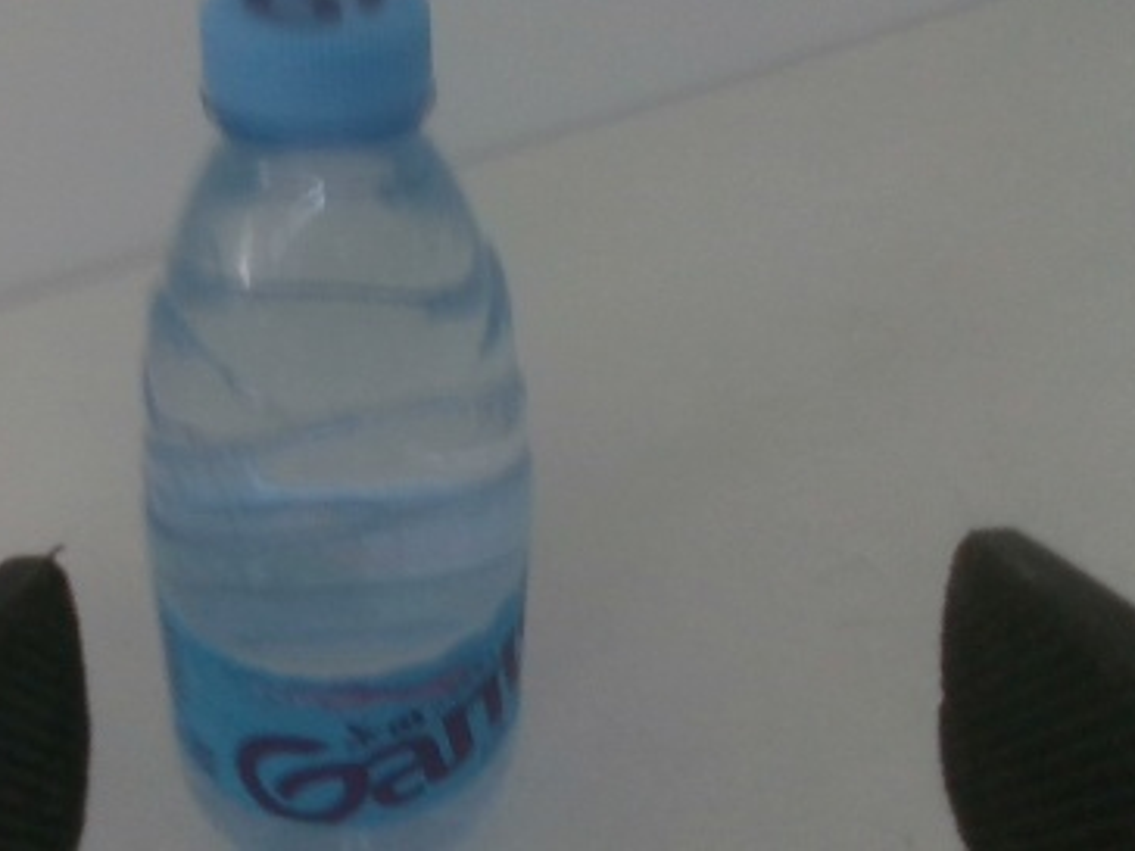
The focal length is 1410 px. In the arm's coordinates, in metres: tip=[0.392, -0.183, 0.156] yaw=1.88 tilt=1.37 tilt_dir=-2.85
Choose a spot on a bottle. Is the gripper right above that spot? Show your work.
Bottle: pixel (341, 447)
Spot straight below the gripper: below the image
Gap right in the image ~ -0.020 m
Gap up in the image ~ 0.078 m
Image right, in the arm's axes = (cos(yaw), sin(yaw)) = (cos(1.88), sin(1.88)) = (-0.304, 0.953)
Image up, in the arm's axes = (-sin(yaw), cos(yaw)) = (-0.953, -0.304)
Move = gap right * image right + gap up * image up = -0.020 * (-0.304, 0.953) + 0.078 * (-0.953, -0.304) = (-0.068, -0.043) m
Target = tip + move = (0.392, -0.183) + (-0.068, -0.043) = (0.324, -0.226) m
Distance to move = sqrt((-0.068)**2 + (-0.043)**2) = 0.080 m
Lined up (within 0.02 m)? 0.080 >= 0.02, so no
